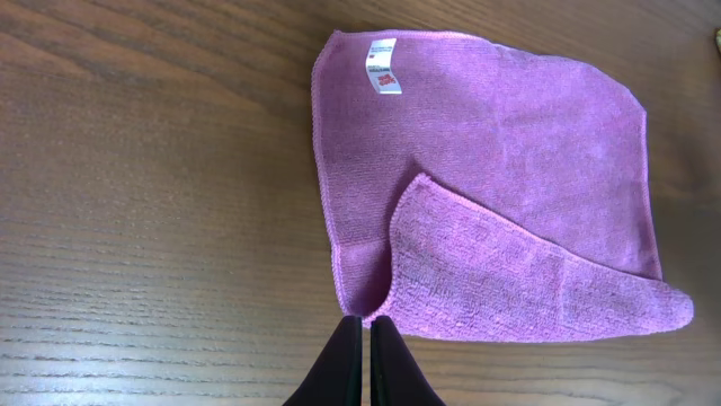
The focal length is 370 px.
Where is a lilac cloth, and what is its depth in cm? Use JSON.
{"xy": [512, 257], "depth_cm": 26.6}
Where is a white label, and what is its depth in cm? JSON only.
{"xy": [384, 80], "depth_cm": 23.8}
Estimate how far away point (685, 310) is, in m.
0.308
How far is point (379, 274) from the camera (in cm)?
22.4
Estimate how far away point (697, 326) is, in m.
0.353
